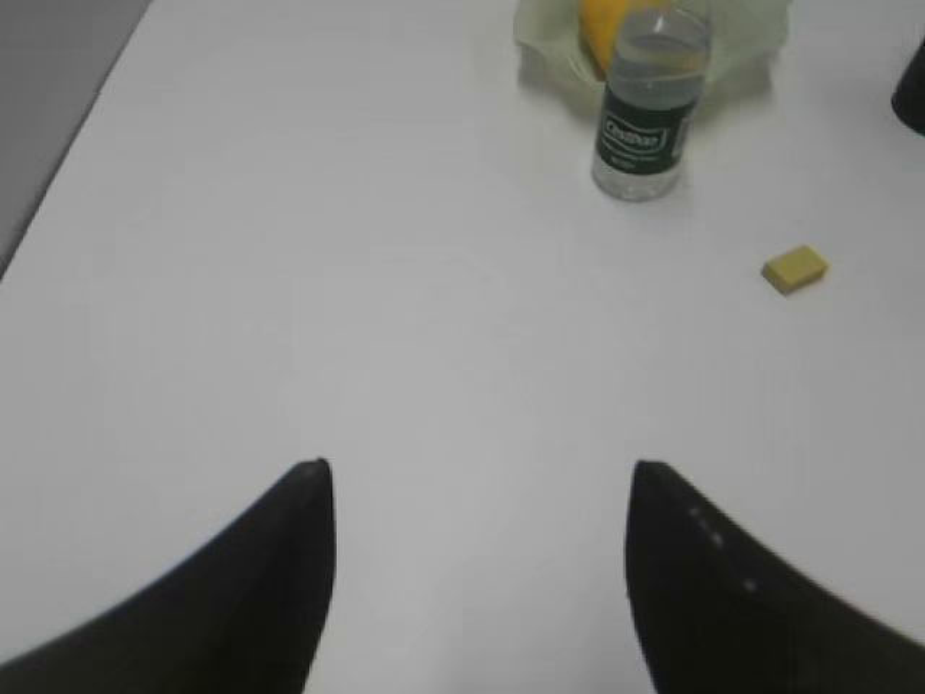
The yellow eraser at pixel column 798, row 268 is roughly 22 millimetres across.
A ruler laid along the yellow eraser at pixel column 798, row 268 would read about 33 millimetres.
